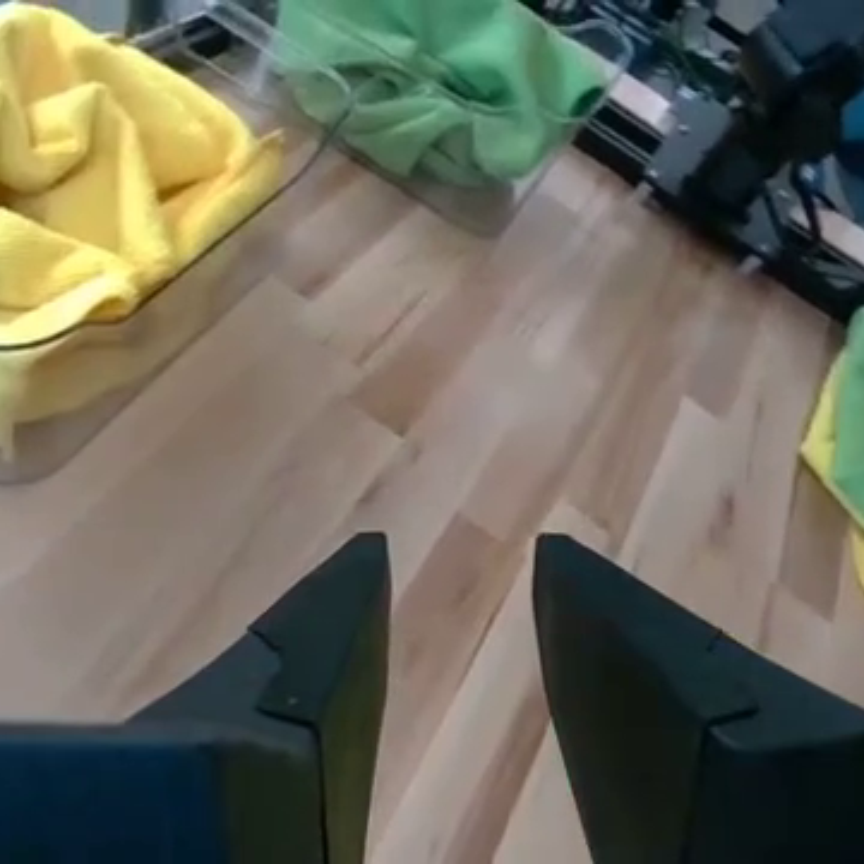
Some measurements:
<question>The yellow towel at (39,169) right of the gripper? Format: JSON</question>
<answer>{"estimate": false}</answer>
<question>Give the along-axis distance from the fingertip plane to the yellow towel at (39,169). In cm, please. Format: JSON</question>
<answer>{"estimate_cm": 22.0}</answer>
